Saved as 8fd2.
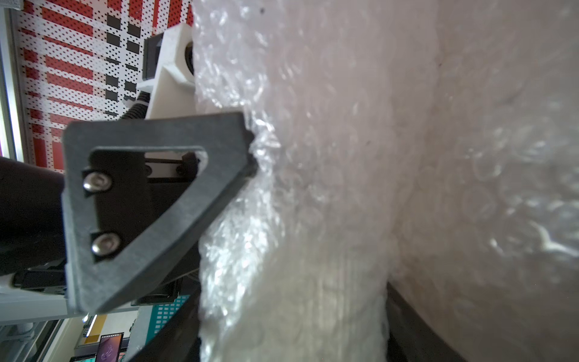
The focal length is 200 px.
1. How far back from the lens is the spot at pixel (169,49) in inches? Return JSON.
{"value_in": 5.0}
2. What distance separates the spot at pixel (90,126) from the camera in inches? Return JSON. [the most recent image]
{"value_in": 2.9}
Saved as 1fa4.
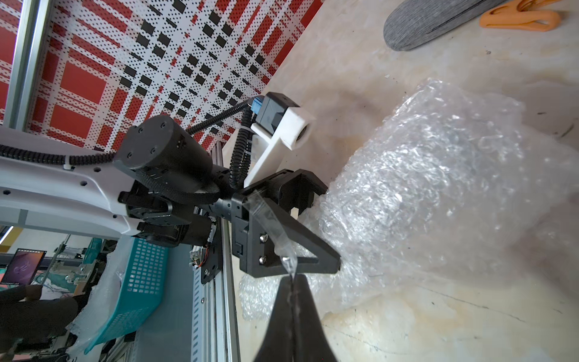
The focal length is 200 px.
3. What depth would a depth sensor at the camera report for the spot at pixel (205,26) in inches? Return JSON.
{"value_in": 19.4}
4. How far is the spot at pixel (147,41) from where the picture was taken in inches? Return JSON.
{"value_in": 18.7}
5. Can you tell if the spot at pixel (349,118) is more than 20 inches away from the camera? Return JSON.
{"value": false}
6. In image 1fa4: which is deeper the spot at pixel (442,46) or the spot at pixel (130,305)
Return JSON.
{"value": "spot at pixel (130,305)"}
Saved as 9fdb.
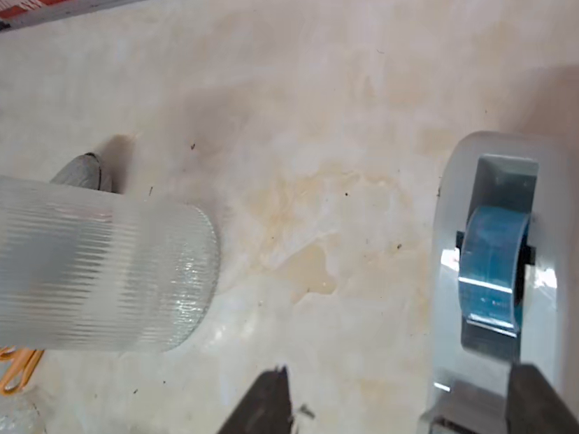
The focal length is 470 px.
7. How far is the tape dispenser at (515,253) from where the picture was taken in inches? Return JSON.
{"value_in": 5.8}
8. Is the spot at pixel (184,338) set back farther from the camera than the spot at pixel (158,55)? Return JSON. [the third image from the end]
{"value": false}
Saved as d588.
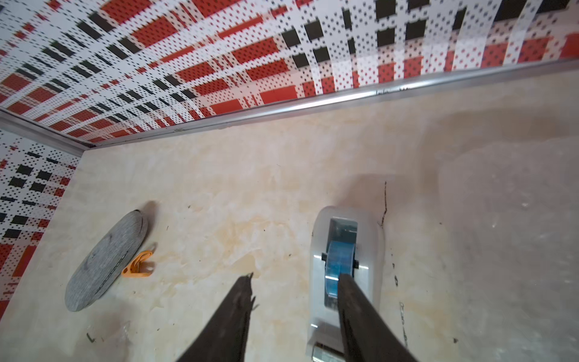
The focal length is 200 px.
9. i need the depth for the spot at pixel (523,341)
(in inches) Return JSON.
{"value_in": 5.6}
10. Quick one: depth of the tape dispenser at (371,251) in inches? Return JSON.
{"value_in": 6.1}
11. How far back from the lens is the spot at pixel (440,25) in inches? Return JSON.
{"value_in": 8.8}
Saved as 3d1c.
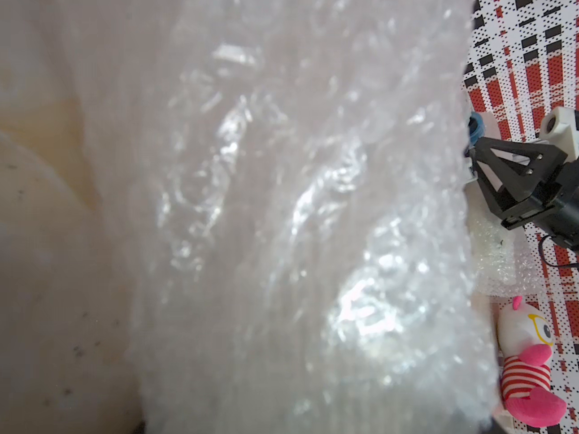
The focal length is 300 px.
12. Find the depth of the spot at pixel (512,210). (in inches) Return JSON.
{"value_in": 12.8}
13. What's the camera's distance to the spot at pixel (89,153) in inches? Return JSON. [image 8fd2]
{"value_in": 2.9}
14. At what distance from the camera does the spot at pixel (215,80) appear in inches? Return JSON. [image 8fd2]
{"value_in": 2.6}
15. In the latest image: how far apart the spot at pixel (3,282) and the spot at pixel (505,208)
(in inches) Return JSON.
{"value_in": 16.4}
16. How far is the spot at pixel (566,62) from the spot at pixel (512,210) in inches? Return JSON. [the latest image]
{"value_in": 16.0}
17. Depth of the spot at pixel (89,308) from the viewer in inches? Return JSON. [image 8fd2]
{"value_in": 2.9}
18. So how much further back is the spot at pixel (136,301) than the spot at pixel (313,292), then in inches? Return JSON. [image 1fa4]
{"value_in": 12.7}
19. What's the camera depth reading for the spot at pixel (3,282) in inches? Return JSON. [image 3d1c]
{"value_in": 2.9}
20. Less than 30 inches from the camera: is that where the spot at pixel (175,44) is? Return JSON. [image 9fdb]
{"value": true}
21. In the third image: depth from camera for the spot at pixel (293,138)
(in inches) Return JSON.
{"value_in": 11.9}
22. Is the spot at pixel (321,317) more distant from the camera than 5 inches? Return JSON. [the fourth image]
{"value": true}
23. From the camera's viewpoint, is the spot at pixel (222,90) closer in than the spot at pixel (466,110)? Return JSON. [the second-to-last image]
{"value": false}
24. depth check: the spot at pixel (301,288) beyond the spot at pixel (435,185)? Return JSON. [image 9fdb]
{"value": true}
